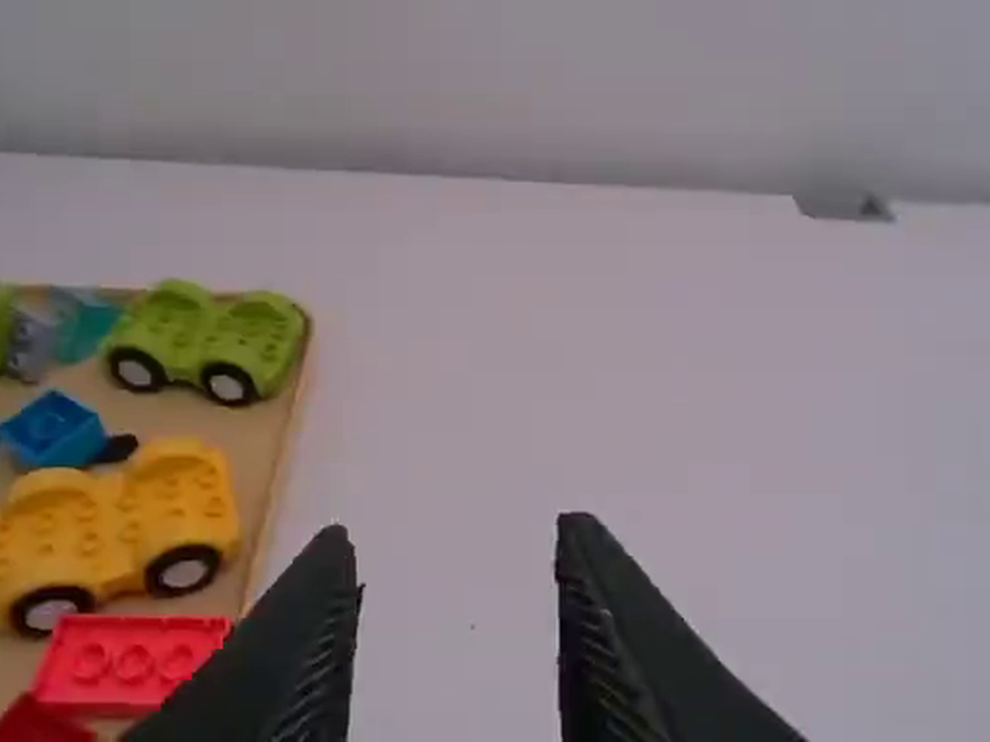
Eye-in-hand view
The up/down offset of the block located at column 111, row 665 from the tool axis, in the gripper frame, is 169 millimetres down.
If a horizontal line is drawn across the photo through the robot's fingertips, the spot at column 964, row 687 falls below it.
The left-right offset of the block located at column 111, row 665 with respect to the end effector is 125 millimetres left.
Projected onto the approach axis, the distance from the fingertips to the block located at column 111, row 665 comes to 112 millimetres.
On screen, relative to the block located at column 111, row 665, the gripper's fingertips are higher.
